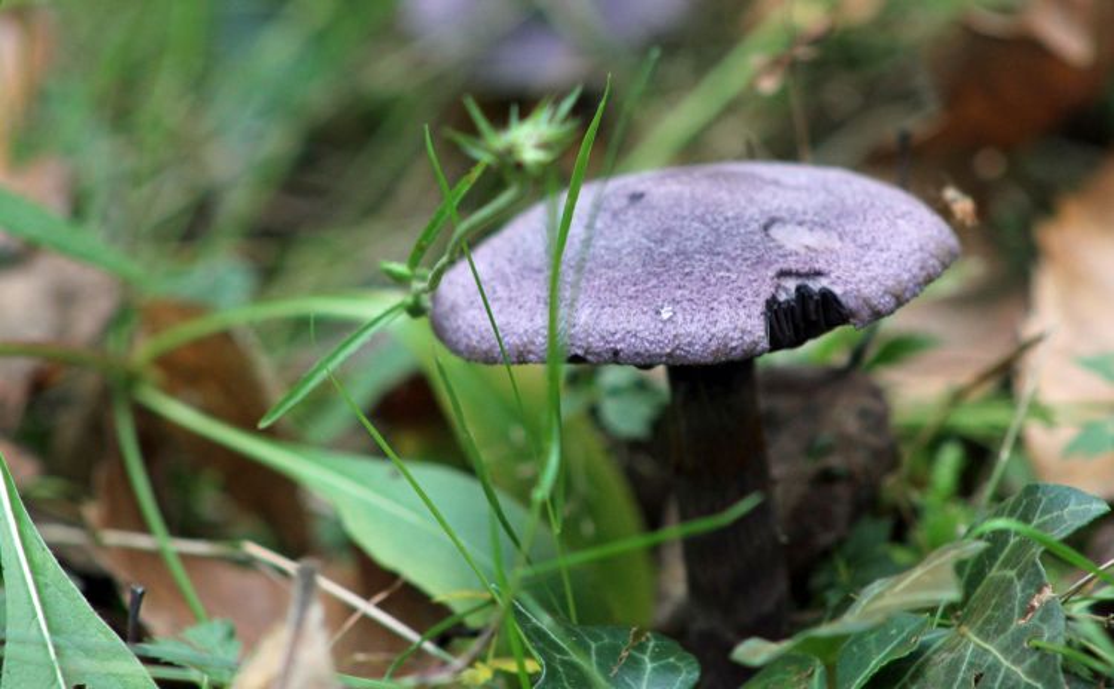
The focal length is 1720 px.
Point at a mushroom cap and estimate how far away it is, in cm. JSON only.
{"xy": [692, 265], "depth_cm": 24.9}
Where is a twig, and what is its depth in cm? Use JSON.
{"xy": [235, 554], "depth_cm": 31.2}
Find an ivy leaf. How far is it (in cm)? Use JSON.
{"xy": [874, 606], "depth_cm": 22.8}
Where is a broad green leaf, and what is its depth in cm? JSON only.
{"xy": [383, 507], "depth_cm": 30.5}
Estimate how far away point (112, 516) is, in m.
0.326
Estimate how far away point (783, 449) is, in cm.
32.3
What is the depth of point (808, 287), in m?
0.243
